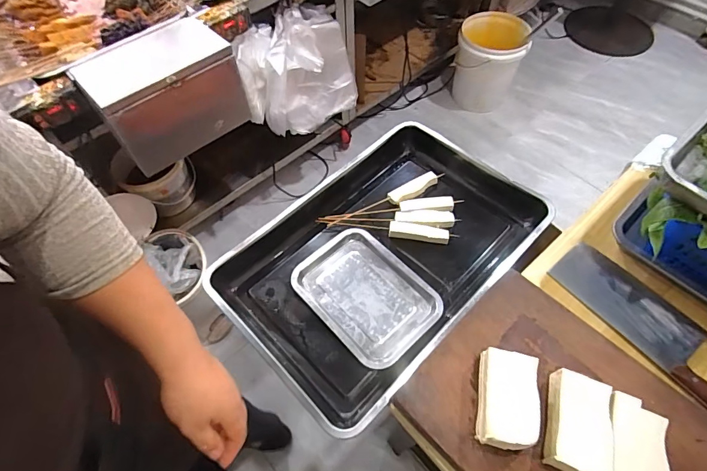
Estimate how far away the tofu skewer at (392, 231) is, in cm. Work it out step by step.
Opposite edges: (318, 220), (450, 239)
True size ≈ 27.8 cm
Size in the image = sqrt((450 - 318)^2 + (239 - 220)^2) = 133 px
Focal length ≈ 400 px
Depth = focal length * true size / size in the image = 400 * 27.8 / 133 = 83.6 cm
